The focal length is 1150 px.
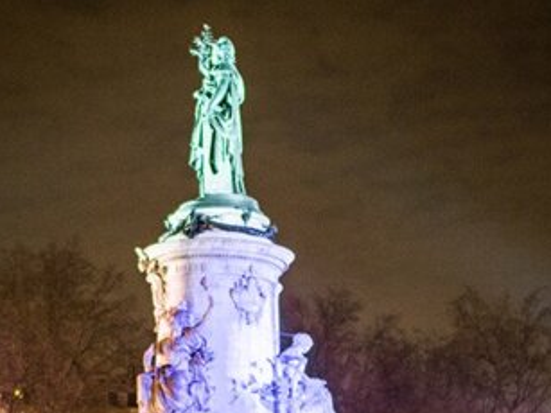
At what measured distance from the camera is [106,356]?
5213 cm

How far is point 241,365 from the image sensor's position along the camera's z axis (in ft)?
102

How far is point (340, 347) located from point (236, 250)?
2978 cm

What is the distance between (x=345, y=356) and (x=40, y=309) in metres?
17.6

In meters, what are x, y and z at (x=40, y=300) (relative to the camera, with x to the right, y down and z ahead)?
(-10.53, 4.21, 50.88)

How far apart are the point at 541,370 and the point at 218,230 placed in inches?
1141

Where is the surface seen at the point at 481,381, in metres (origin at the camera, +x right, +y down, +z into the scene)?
(10.19, 8.65, 56.65)

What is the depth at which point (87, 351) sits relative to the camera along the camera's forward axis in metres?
51.6

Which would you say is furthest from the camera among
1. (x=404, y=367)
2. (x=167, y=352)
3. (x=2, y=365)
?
(x=404, y=367)

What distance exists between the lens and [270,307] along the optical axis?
107ft

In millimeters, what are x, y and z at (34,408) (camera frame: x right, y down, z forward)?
(-10616, 8900, 49860)

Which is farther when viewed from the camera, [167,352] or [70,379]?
[70,379]

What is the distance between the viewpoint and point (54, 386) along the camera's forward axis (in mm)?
49645

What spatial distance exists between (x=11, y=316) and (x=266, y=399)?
22237 millimetres

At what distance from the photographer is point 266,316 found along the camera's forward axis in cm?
3226

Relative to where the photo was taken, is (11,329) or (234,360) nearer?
(234,360)

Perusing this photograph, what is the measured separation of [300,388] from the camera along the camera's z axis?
105ft

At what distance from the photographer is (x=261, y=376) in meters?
31.4

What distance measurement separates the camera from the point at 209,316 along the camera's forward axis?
3120 centimetres

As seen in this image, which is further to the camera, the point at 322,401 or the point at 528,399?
the point at 528,399

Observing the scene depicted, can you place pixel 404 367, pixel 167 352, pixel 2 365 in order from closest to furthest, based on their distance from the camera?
pixel 167 352 → pixel 2 365 → pixel 404 367

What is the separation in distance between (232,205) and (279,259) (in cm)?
204

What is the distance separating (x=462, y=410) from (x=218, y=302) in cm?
2939
